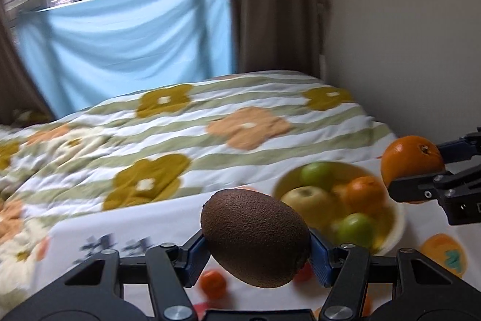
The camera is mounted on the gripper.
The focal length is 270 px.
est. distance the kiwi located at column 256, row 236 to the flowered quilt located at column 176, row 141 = 83.7 cm
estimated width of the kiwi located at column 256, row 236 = 5.9 cm
